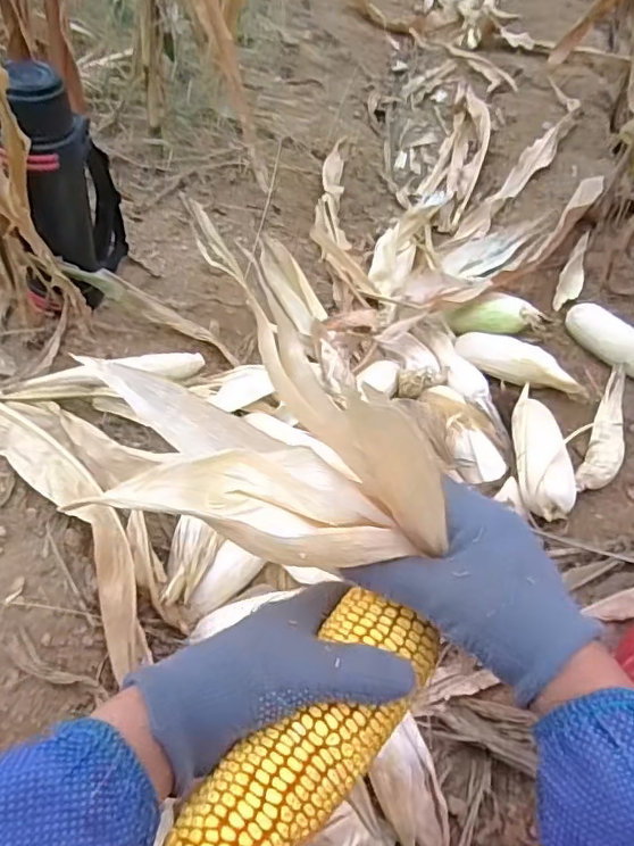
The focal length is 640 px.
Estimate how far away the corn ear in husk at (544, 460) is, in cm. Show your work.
Edges: (527, 384), (550, 521)
Physical span ≈ 18.8 cm
Apparent span = √((550 − 527)² + (521 − 384)²) = 139 px
Depth = focal length × physical span / apparent span = 640 × 18.8 / 139 = 86.6 cm
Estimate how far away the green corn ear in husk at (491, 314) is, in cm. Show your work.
Edges: (446, 319), (548, 319)
Physical span ≈ 17.2 cm
Apparent span = 548 − 446 = 102 px
Depth = focal length × physical span / apparent span = 640 × 17.2 / 102 = 107.9 cm
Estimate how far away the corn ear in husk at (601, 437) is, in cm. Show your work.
Edges: (622, 366), (582, 491)
Physical span ≈ 18.3 cm
Apparent span = √((622 − 582)² + (491 − 366)²) = 131 px
Depth = focal length × physical span / apparent span = 640 × 18.3 / 131 = 89.4 cm
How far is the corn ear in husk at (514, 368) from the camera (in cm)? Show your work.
Edges: (458, 354), (582, 385)
Physical span ≈ 20.1 cm
Apparent span = √((582 − 458)² + (385 − 354)²) = 128 px
Depth = focal length × physical span / apparent span = 640 × 20.1 / 128 = 100.5 cm
